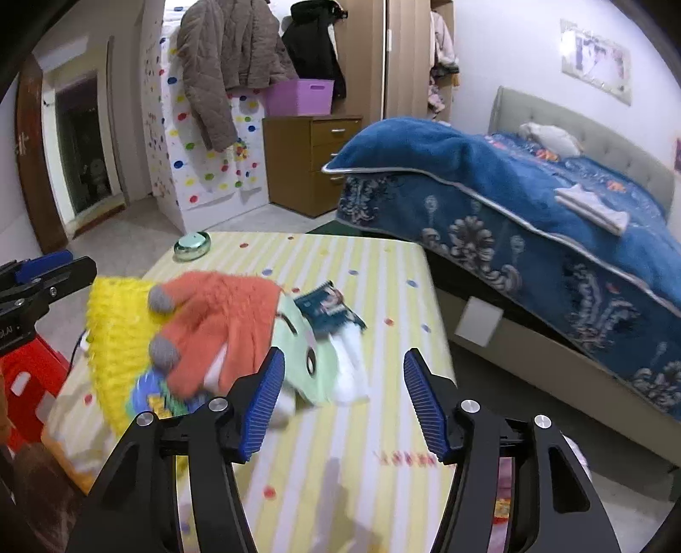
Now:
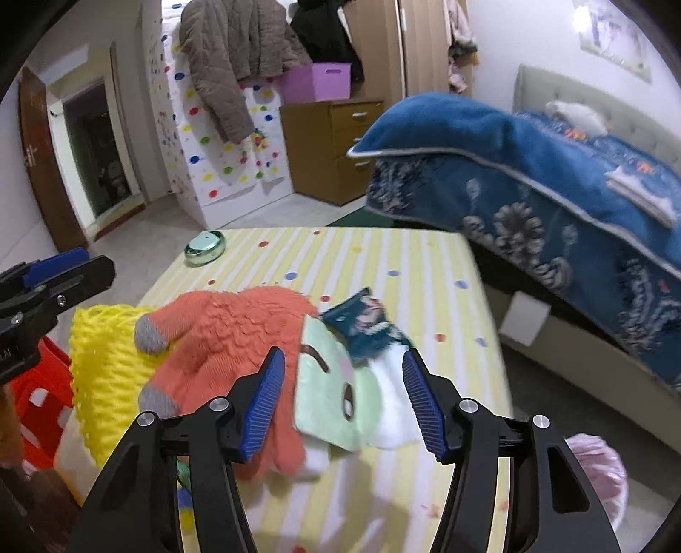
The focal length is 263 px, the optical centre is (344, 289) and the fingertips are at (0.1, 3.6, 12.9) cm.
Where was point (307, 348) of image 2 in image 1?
[281, 315]
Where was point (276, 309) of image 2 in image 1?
[257, 285]
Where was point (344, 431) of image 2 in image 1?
[308, 384]
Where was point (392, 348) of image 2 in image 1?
[348, 327]
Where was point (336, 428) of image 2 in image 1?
[301, 380]
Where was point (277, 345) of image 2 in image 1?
[258, 310]
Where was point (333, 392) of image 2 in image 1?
[299, 351]
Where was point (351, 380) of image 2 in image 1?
[314, 347]
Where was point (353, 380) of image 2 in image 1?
[316, 348]
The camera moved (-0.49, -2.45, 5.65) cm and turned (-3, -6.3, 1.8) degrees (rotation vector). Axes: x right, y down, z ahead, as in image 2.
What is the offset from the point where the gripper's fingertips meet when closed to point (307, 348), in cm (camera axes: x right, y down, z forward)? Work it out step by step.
In image 1: (281, 315)
Lens distortion: small
Without the rotation = (281, 315) rotated by (3, 6.3, -1.8) degrees = (312, 302)
Parallax in y = 302 − 348 = -46 px
Pixels from centre = 302 − 289 = 13 px
Depth = (focal length × move down − pixels from centre × move ahead) ÷ parallax = (263 × (-2.45) − 13 × 5.65) ÷ (-46) = (-644.35 − 73.45) ÷ (-46) = -717.8 ÷ (-46) = 15.6 cm
Right of the camera = (x − centre x) × depth ÷ focal length = (307 − 344) × 15.6 ÷ 263 = -2.2 cm
Down from the camera = (y − centre y) × depth ÷ focal length = (348 − 289) × 15.6 ÷ 263 = 3.5 cm
From the fingertips = (right, down, depth) − fingertips = (-2.2, 3.5, 15.6) − (0.1, 3.6, 12.9) = (-2.3, -0.1, 2.7) cm
Between the fingers? no
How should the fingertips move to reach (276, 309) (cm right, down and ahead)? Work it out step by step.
In image 1: (257, 285)
Lens distortion: small
Without the rotation = (257, 285) rotated by (3, 6.3, -1.8) degrees = (288, 274)
Parallax in y = 274 − 309 = -35 px
Pixels from centre = 274 − 289 = -15 px
Depth = (focal length × move down − pixels from centre × move ahead) ÷ parallax = (263 × (-2.45) − (-15) × 5.65) ÷ (-35) = (-644.35 − (-84.75)) ÷ (-35) = -559.6 ÷ (-35) = 16.0 cm
Right of the camera ≈ -4.3 cm
Down from the camera ≈ 1.2 cm
From the fingertips = (right, down, depth) − fingertips = (-4.3, 1.2, 16.0) − (0.1, 3.6, 12.9) = (-4.4, -2.4, 3.1) cm
Between the fingers? no
